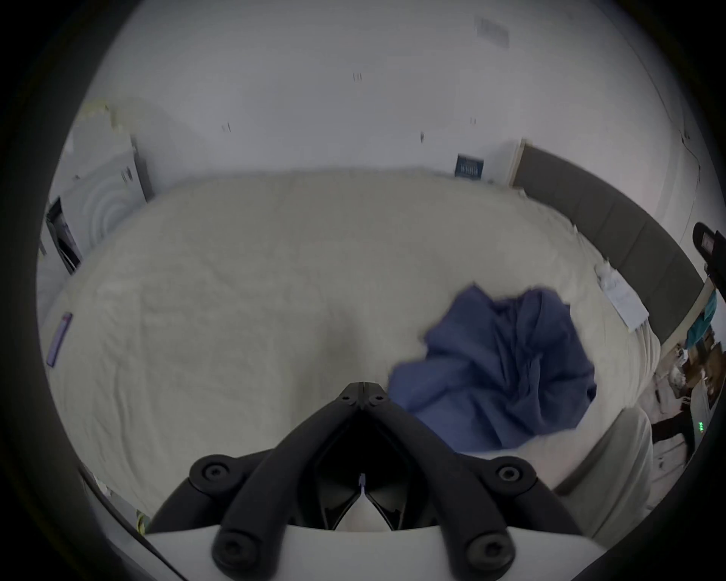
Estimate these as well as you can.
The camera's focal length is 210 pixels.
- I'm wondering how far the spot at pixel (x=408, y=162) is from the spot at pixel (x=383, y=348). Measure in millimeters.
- roughly 1051 millimeters
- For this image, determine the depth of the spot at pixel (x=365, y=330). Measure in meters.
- roughly 0.266 meters
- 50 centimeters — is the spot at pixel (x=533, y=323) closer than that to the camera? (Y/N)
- Y
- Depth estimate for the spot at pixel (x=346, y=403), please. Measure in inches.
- roughly 3.4 inches
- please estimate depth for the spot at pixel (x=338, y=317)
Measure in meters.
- roughly 0.277 meters
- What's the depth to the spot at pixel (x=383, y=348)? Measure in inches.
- roughly 9.9 inches
